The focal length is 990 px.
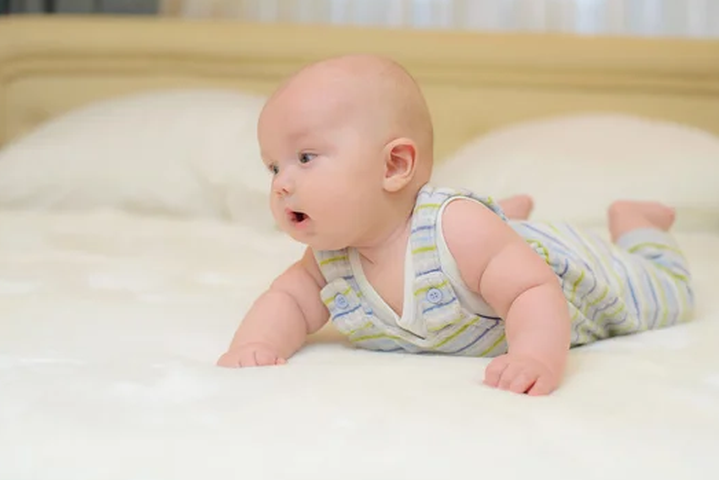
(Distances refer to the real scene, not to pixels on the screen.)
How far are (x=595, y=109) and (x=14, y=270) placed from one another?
165 cm

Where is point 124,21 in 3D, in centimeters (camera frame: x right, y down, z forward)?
(-64, -59, 267)

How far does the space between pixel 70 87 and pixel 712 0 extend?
5.76 feet

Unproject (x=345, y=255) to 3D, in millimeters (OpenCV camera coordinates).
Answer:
(-15, 16, 1058)

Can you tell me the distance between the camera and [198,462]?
684mm

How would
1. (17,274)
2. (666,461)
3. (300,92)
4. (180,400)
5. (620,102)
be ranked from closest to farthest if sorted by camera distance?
(666,461) → (180,400) → (300,92) → (17,274) → (620,102)

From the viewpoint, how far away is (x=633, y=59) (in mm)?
2552

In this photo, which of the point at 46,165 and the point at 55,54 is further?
the point at 55,54

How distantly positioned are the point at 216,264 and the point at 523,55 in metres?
1.32

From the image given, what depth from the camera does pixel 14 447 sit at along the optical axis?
27.9 inches

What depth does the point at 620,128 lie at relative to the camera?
215cm

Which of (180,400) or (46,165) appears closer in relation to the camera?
(180,400)

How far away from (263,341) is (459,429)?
0.30m

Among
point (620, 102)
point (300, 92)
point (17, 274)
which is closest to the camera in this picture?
point (300, 92)

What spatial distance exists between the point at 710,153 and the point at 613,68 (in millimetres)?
588

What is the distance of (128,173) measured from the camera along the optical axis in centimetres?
216

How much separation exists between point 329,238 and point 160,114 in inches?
54.9

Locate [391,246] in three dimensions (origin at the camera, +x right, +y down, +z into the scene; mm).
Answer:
(33, 7, 1025)

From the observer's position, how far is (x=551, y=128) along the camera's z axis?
7.24 feet

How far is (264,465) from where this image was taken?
26.9 inches

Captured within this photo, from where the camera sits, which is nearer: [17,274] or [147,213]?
[17,274]

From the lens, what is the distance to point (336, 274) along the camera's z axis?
106 centimetres

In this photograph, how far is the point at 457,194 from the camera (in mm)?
1026
